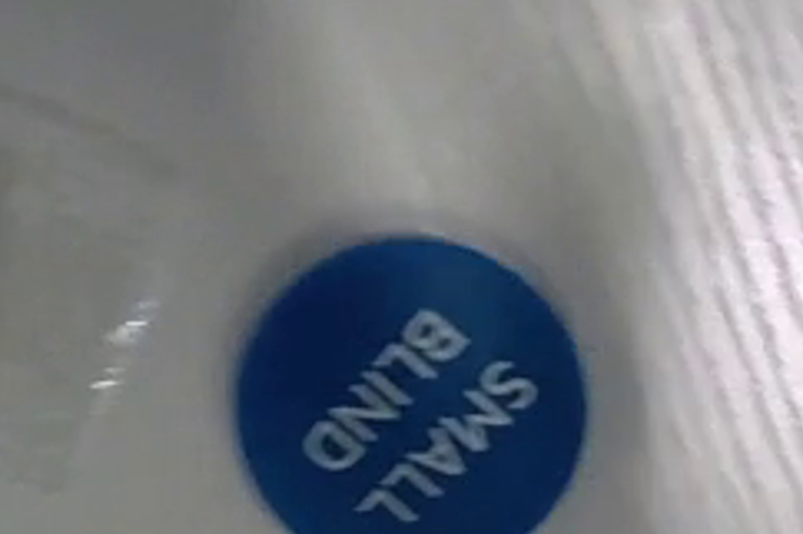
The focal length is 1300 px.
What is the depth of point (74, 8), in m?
0.16
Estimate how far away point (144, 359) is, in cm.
17.9
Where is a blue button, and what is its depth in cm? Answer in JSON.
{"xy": [409, 383], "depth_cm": 17.7}
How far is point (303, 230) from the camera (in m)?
0.17
